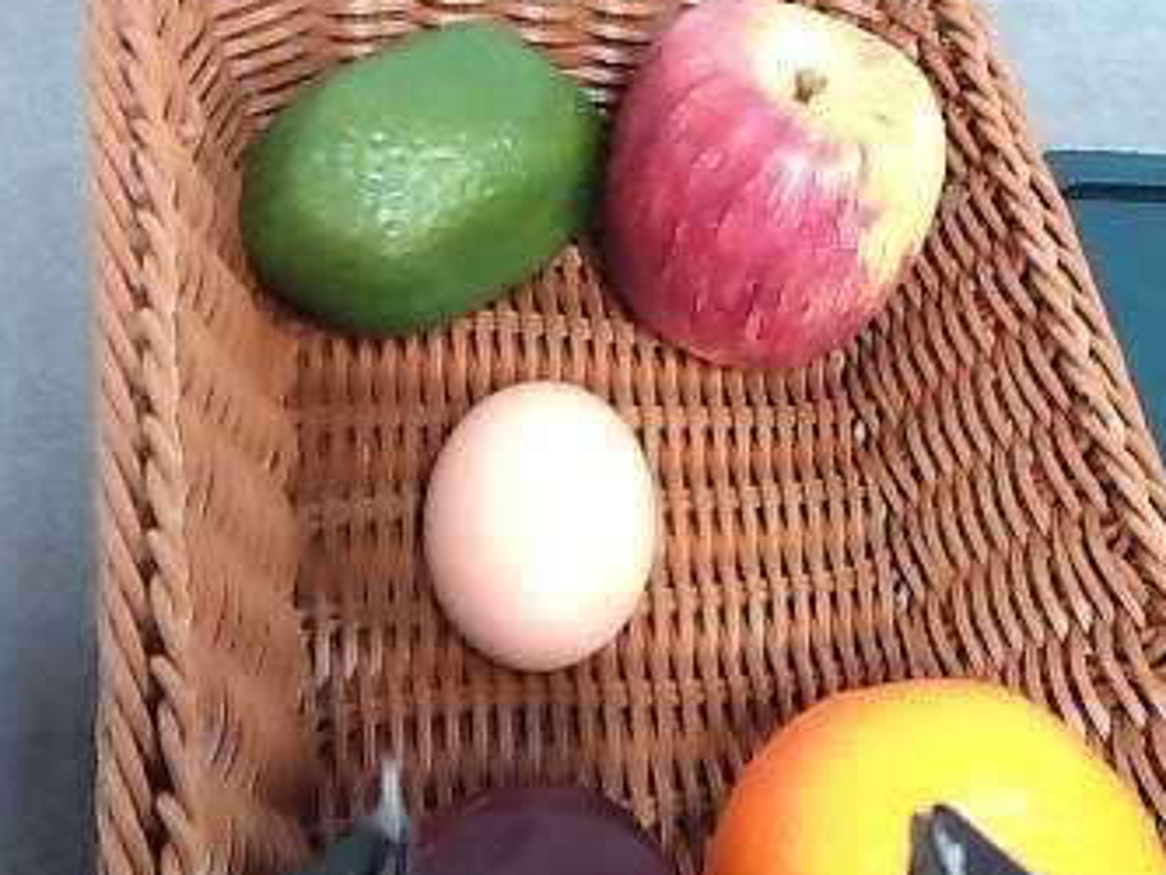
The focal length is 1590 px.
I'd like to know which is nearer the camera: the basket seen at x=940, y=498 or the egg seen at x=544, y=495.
Looks like the egg.
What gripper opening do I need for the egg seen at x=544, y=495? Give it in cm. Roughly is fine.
Approximately 4 centimeters.
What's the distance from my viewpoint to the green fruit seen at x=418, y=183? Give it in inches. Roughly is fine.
Looks like 12 inches.
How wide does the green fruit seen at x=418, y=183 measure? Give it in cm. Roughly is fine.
It measures about 5 centimeters.
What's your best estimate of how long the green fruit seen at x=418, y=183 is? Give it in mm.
76 millimeters.
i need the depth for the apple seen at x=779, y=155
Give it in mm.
Around 309 millimeters.
